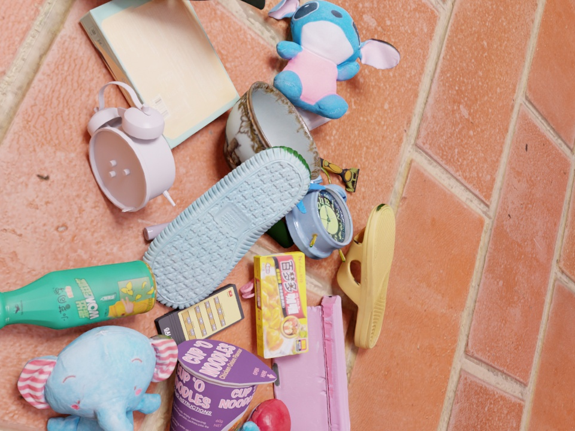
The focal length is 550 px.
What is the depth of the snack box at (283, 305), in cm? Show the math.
Endpoints: (279, 253), (283, 356)
Real size ≈ 15.5 cm
Size in the image = √((283 - 279)² + (356 - 253)²) = 103 px
Distance = focal length × real size / size in the image = 550 × 15.5 / 103 = 82.8 cm
